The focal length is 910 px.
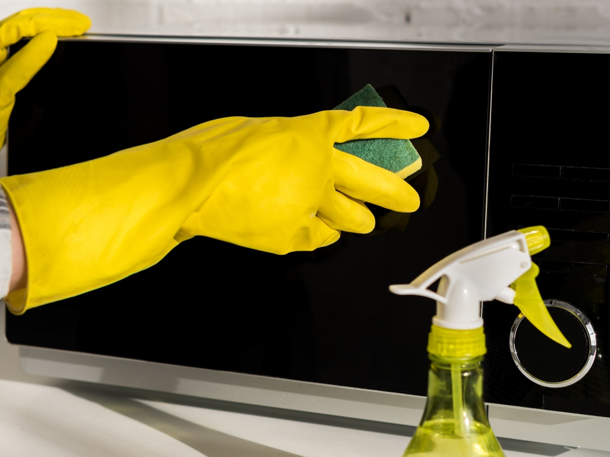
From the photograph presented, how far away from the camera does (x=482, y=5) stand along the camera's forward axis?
42.8 inches

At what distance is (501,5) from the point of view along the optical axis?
3.55ft

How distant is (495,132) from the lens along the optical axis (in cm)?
70

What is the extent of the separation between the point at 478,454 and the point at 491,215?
0.23 metres

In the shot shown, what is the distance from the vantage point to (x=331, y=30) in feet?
3.68

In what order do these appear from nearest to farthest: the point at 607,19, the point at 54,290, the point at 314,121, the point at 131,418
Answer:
the point at 54,290, the point at 314,121, the point at 131,418, the point at 607,19

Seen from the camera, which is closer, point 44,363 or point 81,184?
point 81,184

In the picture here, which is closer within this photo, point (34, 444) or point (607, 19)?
point (34, 444)

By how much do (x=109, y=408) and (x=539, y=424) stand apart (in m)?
0.38

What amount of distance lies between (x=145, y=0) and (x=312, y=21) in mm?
240

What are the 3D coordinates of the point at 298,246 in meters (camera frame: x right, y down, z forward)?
(-0.01, 0.01, 0.71)

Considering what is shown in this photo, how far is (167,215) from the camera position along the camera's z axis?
0.58 metres

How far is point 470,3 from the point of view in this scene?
3.58 feet

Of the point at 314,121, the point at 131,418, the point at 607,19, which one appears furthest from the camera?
the point at 607,19

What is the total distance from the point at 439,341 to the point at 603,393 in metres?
0.25

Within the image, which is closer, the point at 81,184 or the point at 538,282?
the point at 81,184

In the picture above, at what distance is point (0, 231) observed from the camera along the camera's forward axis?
0.47 meters

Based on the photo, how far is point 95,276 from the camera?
542mm

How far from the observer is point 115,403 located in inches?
33.3

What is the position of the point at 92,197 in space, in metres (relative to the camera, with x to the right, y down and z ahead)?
(-0.13, -0.02, 0.54)

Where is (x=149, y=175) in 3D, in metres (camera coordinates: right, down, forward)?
(-0.10, -0.03, 0.58)

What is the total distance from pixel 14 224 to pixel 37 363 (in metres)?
0.40

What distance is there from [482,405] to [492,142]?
0.76 feet
